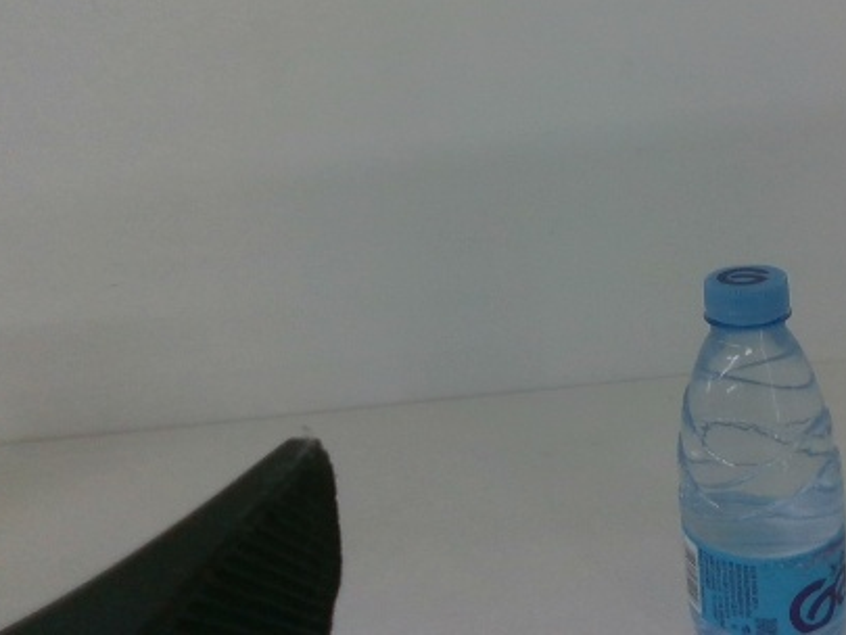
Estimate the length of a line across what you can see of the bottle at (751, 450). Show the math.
True span ~ 6.1 cm
Edge pixels: (680, 453), (836, 448)
Apparent span = sqrt((836 - 680)**2 + (453 - 448)**2) = 156 px
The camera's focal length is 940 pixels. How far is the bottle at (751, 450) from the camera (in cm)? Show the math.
Distance from the camera = focal length * true span / apparent span = 940 * 6.1 / 156 = 36.8 cm
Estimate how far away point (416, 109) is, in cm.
60.9
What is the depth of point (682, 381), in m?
0.668
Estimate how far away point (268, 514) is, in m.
0.095
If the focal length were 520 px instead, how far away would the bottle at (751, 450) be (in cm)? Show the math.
Distance from the camera = focal length * true span / apparent span = 520 * 6.1 / 156 = 20.3 cm
